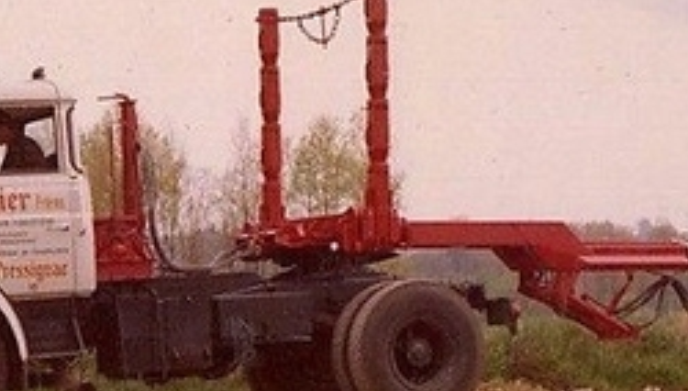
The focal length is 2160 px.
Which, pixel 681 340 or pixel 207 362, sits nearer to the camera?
pixel 207 362

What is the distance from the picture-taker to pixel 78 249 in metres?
16.2

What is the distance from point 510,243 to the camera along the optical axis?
17.9m

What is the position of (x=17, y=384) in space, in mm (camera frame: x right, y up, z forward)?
(-2362, -1364, 15911)

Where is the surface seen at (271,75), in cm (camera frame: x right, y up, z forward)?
(-61, 101, 1817)

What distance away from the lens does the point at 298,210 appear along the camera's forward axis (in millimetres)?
20413

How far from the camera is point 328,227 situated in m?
17.5

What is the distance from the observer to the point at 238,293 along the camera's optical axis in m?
17.0

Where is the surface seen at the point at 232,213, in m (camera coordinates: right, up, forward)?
(-1.08, -0.17, 21.00)

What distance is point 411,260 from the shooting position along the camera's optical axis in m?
21.7

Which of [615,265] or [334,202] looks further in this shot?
[334,202]

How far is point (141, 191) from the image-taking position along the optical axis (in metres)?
17.0

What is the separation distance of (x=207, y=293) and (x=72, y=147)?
1562 mm

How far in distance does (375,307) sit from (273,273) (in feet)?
4.21

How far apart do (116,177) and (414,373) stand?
110 inches

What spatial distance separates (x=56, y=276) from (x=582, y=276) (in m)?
4.76

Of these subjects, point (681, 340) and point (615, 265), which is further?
point (681, 340)

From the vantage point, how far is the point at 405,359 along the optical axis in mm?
16963

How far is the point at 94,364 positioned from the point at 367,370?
2.18 meters

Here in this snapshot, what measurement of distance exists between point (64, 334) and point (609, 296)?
512 centimetres

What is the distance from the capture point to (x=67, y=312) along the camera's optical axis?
640 inches
